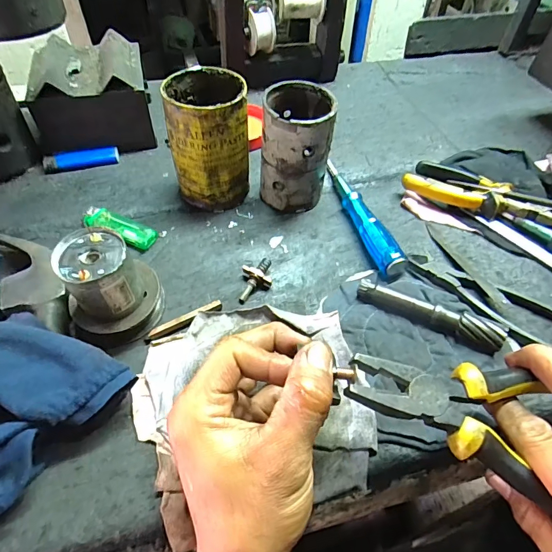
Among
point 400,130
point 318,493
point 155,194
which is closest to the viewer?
point 318,493

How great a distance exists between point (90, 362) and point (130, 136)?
0.975 ft

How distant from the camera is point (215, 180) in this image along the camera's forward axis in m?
0.391

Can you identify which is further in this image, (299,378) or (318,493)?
(318,493)

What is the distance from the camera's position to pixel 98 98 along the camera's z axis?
0.426m

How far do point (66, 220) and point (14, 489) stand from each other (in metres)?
0.260

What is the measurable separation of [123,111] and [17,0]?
0.144m

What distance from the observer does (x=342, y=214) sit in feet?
1.391

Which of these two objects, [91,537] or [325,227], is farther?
[325,227]

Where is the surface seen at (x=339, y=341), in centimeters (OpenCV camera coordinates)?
(4.9, 5.0, 30.6)

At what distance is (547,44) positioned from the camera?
493mm

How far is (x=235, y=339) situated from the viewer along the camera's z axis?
0.739ft

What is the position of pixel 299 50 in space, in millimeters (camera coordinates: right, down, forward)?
(35, -327, 574)

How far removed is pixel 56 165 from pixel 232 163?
0.214 metres

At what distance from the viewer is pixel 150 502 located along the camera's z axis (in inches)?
9.83

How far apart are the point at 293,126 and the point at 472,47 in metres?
0.567

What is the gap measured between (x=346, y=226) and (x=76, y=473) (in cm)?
31.3

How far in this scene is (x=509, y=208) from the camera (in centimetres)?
39.9

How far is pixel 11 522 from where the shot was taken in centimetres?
24.5

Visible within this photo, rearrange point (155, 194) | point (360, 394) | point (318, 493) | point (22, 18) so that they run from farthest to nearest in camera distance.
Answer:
point (155, 194) > point (22, 18) > point (318, 493) > point (360, 394)

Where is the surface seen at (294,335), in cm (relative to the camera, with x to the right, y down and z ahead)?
(1.2, 3.8, 25.2)

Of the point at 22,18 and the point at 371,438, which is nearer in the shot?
the point at 371,438

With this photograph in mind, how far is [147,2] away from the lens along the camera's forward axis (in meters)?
2.321
